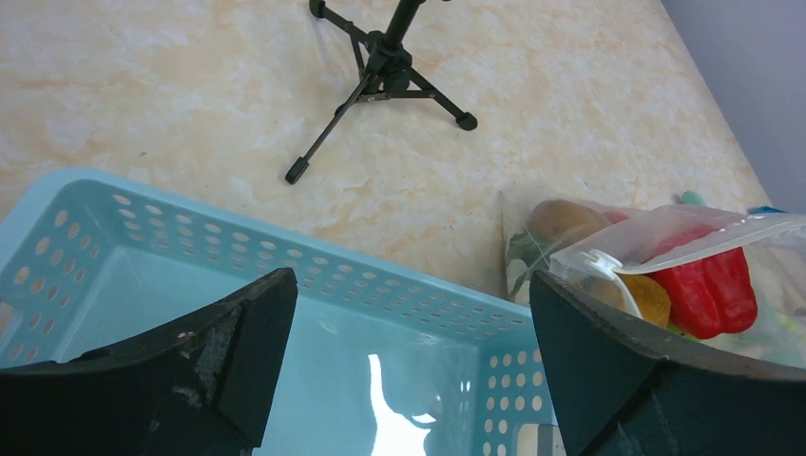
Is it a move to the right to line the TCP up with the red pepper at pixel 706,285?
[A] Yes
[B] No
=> A
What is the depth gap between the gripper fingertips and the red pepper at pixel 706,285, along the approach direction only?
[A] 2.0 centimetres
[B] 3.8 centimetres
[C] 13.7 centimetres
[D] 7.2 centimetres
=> D
